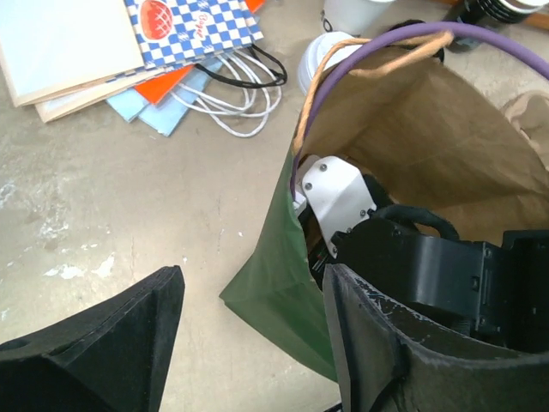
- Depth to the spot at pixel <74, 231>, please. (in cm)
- 40.9 cm
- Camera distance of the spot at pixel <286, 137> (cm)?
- 47.7 cm
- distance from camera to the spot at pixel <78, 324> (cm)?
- 8.3 cm
